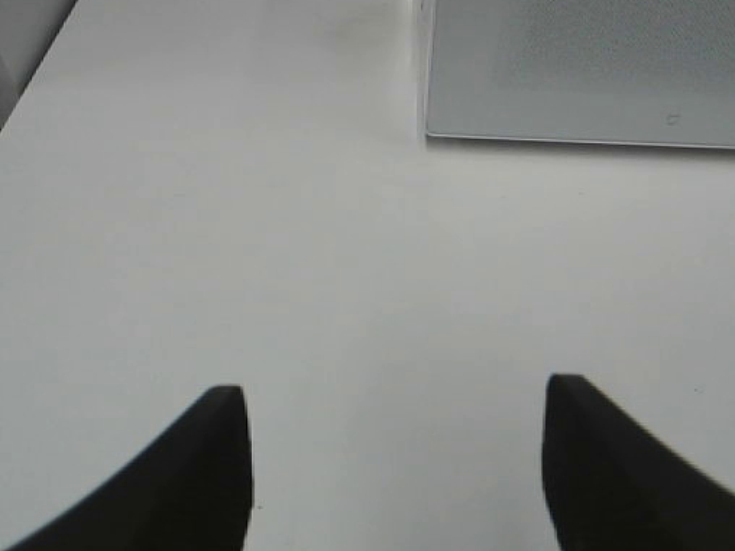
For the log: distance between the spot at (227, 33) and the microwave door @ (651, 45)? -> ~36.4 centimetres
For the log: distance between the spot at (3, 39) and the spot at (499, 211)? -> ~40.3 centimetres
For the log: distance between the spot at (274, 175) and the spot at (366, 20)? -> ~21.9 centimetres
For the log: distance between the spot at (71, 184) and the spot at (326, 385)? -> ~24.8 centimetres
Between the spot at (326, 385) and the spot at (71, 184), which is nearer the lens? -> the spot at (326, 385)
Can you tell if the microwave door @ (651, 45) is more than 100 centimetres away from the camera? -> no
